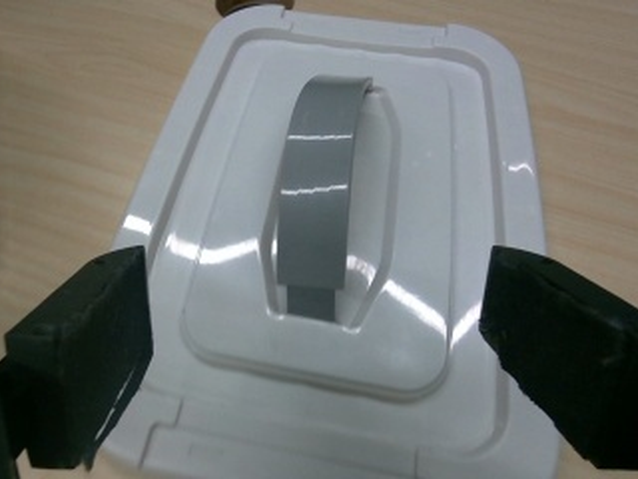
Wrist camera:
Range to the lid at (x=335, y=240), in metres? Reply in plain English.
The photo places the lid at (x=335, y=240) at a depth of 0.146 meters.
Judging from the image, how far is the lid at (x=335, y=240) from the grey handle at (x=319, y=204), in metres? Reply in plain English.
The real-world distance between the lid at (x=335, y=240) and the grey handle at (x=319, y=204) is approximately 0.013 meters.
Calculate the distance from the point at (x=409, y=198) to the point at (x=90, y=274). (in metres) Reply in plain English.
Taking depth into account, the point at (x=409, y=198) and the point at (x=90, y=274) are 0.152 meters apart.
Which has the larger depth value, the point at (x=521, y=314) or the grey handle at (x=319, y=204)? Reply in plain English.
Between the point at (x=521, y=314) and the grey handle at (x=319, y=204), the more distant from the lens is the grey handle at (x=319, y=204).
